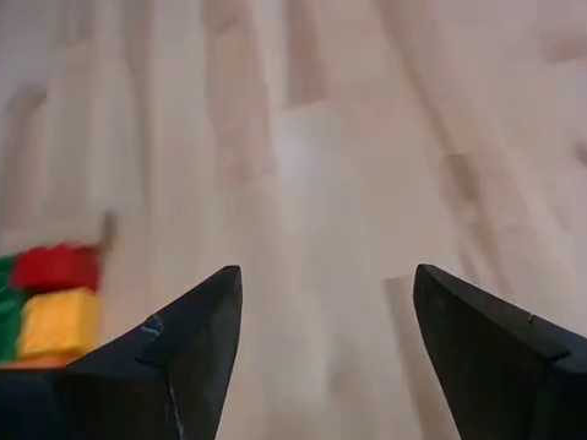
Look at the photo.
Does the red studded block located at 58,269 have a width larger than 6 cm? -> No.
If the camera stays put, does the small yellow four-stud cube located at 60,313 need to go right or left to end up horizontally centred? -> right
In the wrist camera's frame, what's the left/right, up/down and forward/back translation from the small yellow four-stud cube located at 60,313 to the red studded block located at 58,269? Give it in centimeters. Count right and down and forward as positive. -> [-0.4, -2.4, 0.4]
